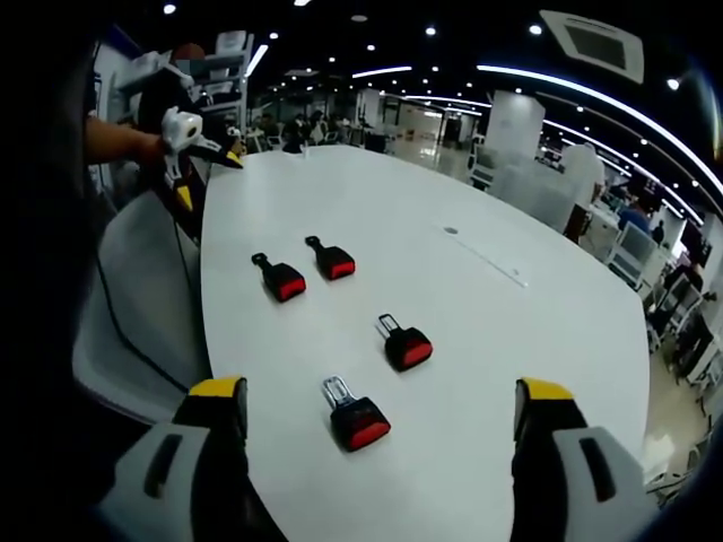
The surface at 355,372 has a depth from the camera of 27.5 cm.
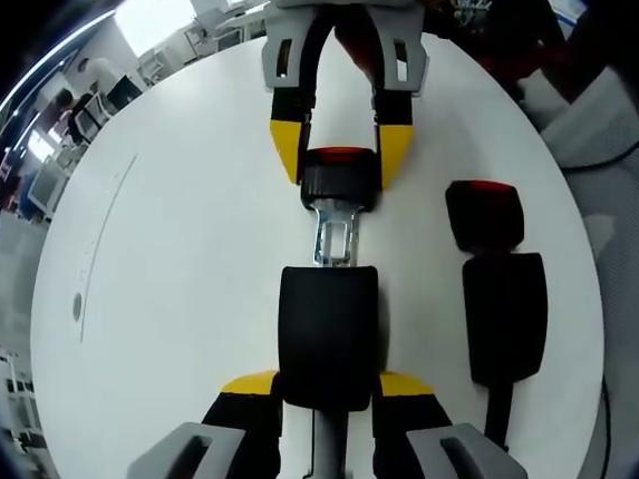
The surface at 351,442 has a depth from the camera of 10.0 cm.
